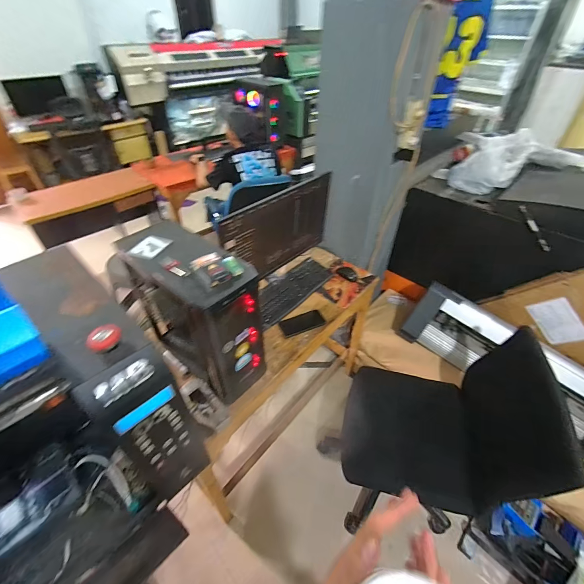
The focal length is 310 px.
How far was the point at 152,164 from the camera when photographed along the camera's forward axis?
237.5cm

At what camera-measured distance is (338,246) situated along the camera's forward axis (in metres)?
1.508

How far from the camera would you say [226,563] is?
1226 mm

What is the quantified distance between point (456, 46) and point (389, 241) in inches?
34.49

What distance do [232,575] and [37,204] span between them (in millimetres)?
2484

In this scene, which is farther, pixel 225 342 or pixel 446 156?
pixel 446 156

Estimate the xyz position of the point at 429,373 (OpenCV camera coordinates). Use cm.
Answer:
(68.9, 41.2, 154.6)

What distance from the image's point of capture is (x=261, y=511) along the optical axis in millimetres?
1406

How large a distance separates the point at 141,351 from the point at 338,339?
151.6cm

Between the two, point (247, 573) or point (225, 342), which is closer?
point (225, 342)

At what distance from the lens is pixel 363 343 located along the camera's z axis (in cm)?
170.8

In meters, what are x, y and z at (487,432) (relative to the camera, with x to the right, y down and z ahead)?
(0.718, 0.518, 1.129)

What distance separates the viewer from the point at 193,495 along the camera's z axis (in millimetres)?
1416

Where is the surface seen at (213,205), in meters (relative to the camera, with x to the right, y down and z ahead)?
(-0.600, -0.661, 2.348)

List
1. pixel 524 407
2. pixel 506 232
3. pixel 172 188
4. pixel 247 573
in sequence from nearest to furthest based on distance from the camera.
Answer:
1. pixel 524 407
2. pixel 247 573
3. pixel 506 232
4. pixel 172 188

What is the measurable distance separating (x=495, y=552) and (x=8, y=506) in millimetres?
1616

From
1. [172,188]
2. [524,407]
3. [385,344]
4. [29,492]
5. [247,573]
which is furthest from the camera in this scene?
[172,188]

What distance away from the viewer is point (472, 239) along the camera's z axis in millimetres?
1576

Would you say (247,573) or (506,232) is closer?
(247,573)

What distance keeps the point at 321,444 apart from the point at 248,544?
1.702ft

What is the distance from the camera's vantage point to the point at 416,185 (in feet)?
5.184

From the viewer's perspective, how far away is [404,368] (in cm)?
162.4

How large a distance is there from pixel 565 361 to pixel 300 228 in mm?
1275
